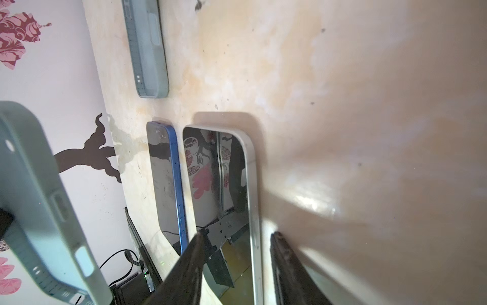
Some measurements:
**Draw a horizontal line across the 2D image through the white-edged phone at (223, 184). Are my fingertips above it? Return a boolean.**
false

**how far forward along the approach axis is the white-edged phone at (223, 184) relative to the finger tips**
0.030 metres

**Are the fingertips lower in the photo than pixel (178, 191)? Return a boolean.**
true

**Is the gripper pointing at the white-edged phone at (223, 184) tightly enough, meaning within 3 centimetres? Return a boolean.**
true

